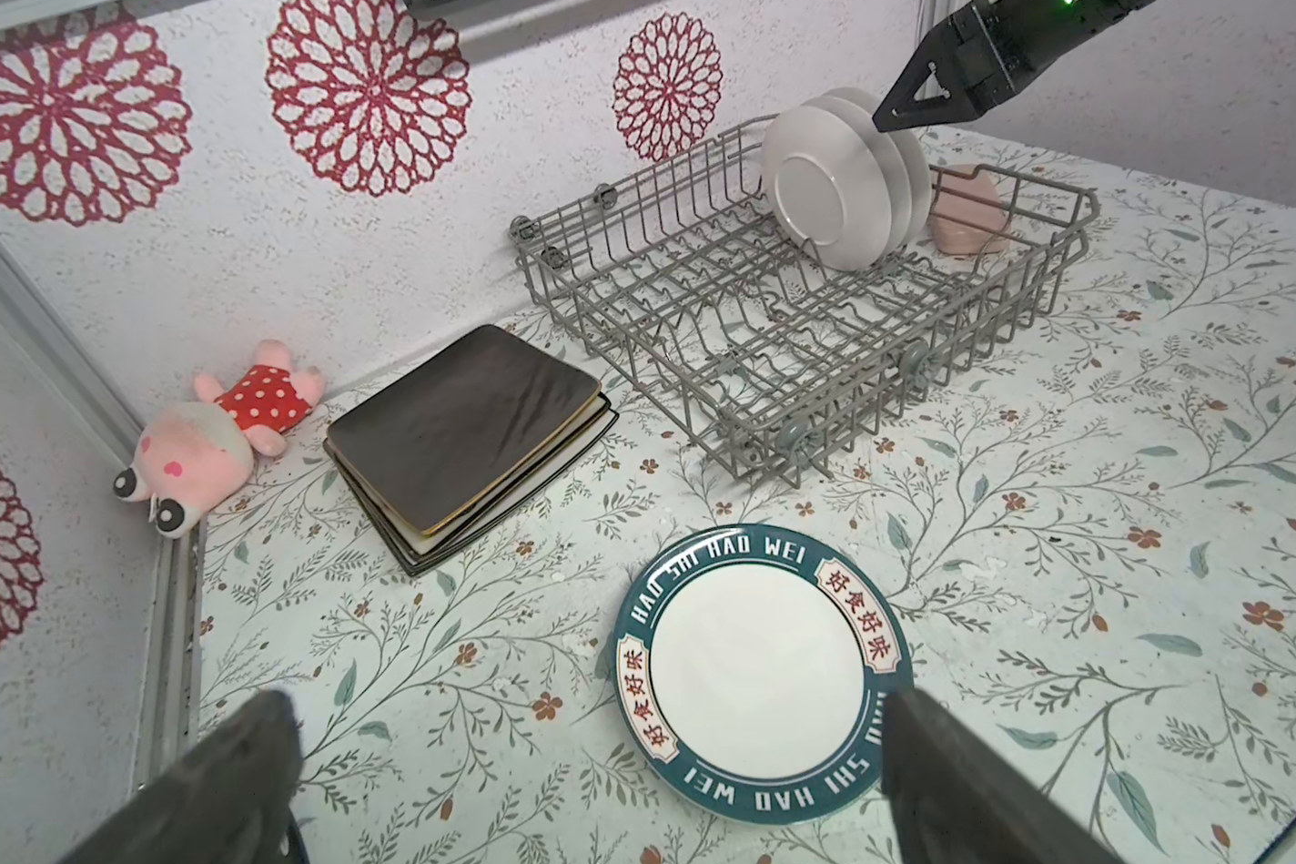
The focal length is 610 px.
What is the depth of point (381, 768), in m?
0.088
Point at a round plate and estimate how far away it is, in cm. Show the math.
Location: (760, 655)
Opposite edges: (709, 809), (805, 536)
Size in pixels = sqrt((805 - 709)^2 + (809 - 536)^2) = 289 px
Actual size ≈ 17.5 cm
Distance = focal length * actual size / size in pixels = 610 * 17.5 / 289 = 36.9 cm
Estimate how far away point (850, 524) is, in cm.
46.4
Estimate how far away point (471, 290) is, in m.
0.802
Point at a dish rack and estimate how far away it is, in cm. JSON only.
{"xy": [778, 354], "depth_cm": 62.1}
